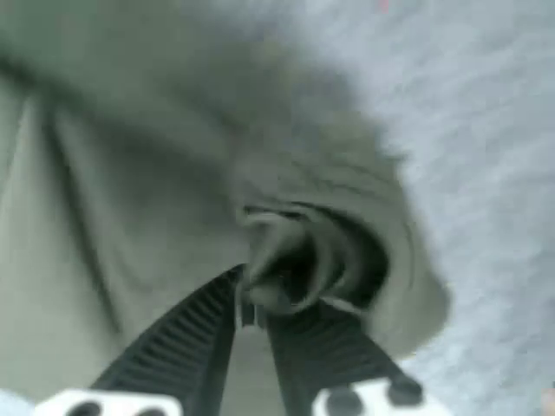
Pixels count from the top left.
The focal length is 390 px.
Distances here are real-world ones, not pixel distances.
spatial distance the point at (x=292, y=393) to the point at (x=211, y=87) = 9.4 cm
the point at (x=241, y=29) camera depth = 12.3 cm
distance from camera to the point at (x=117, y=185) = 14.0 cm
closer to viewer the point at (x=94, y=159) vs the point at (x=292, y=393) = the point at (x=292, y=393)
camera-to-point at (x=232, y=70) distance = 12.7 cm
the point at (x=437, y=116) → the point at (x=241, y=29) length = 7.4 cm
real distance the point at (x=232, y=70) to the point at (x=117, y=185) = 5.7 cm
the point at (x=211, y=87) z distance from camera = 12.8 cm
